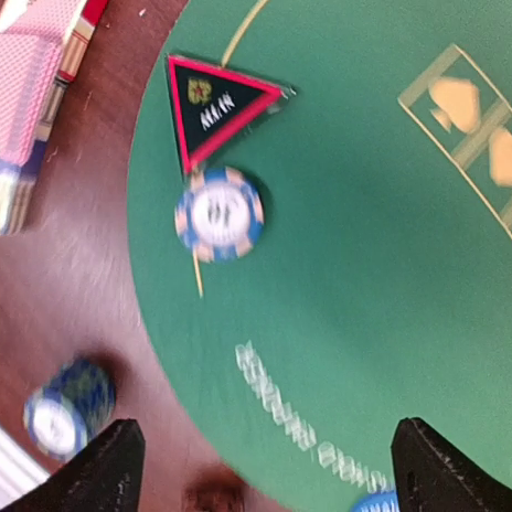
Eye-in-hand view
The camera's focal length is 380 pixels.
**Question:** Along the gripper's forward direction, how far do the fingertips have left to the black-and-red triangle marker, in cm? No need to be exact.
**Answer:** 12 cm

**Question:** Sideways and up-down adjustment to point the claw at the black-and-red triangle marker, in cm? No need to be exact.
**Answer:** left by 2 cm, up by 8 cm

